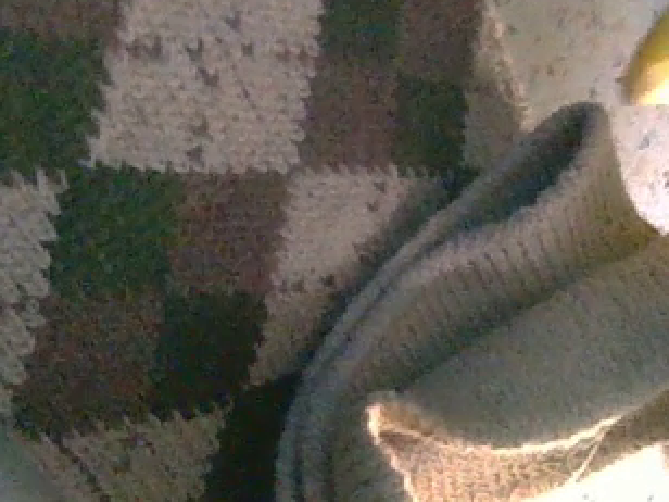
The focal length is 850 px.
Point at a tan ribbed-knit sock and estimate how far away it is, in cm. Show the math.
Position in the image: (539, 337)
Edges: (435, 218), (584, 473)
Apparent span = sqrt((584 - 435)^2 + (473 - 218)^2) = 295 px
Physical span ≈ 3.3 cm
Distance from the camera = focal length * physical span / apparent span = 850 * 3.3 / 295 = 9.5 cm
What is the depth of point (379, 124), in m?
0.102
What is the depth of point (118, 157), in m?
0.081
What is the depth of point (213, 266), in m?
0.089
